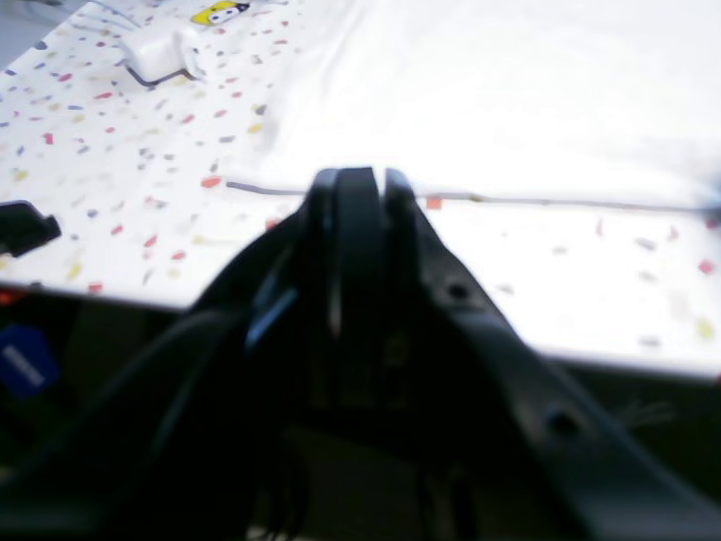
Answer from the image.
additional distance point (163, 113) beyond point (658, 342) - 18.6 cm
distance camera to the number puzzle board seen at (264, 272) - number puzzle board not found
farthest of point (617, 220) and point (141, 163) - point (141, 163)
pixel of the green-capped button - no green-capped button in this image
tabletop (x, y) - (122, 140)
